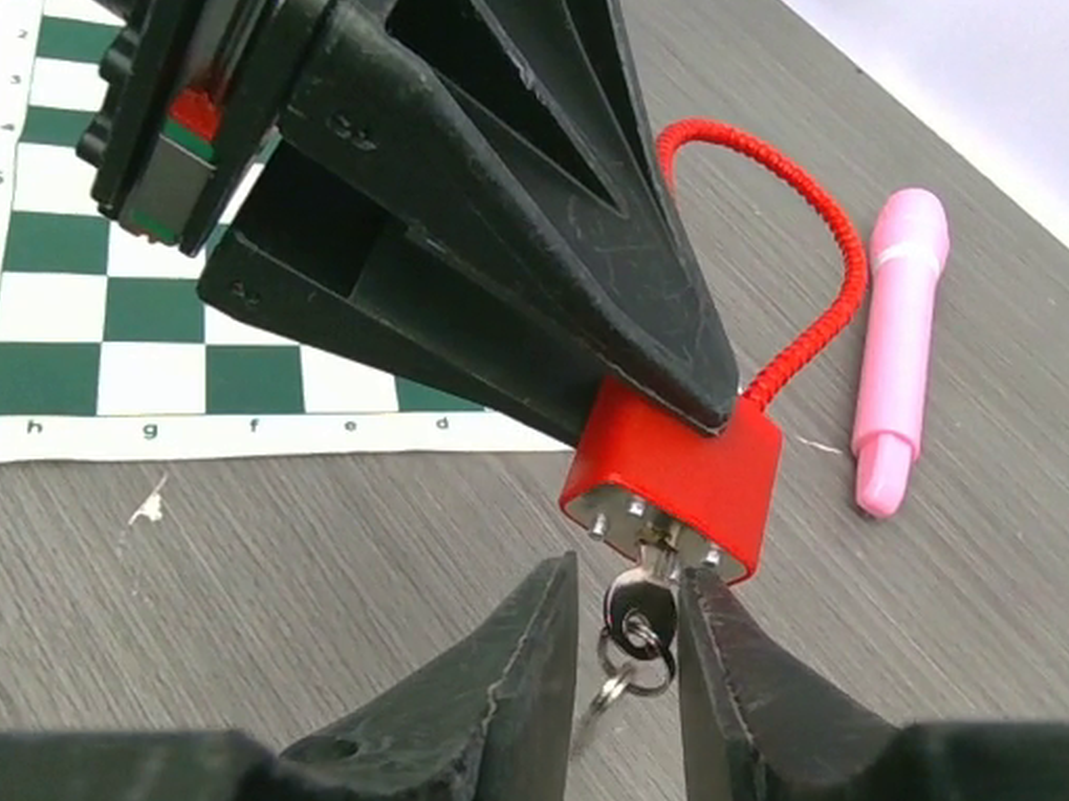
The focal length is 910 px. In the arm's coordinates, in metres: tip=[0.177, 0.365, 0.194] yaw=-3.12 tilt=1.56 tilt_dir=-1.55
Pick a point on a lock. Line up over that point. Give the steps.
Lock: pixel (671, 485)
Spot straight below the gripper: (617, 581)
Offset right in the picture ≈ 0.005 m
Offset up in the picture ≈ 0.012 m
Picture right, in the arm's axes = (cos(yaw), sin(yaw)) = (cos(-3.12), sin(-3.12)) = (-1.000, -0.022)
Picture up, in the arm's axes = (-sin(yaw), cos(yaw)) = (0.022, -1.000)
Move = offset right × picture right + offset up × picture up = 0.005 × (-1.000, -0.022) + 0.012 × (0.022, -1.000) = (-0.005, -0.012) m
Target = tip + move = (0.177, 0.365) + (-0.005, -0.012) = (0.172, 0.353) m
Distance to move = √((-0.005)² + (-0.012)²) = 0.013 m
Lined up already (within 0.02 m)? 0.013 < 0.02, so yes
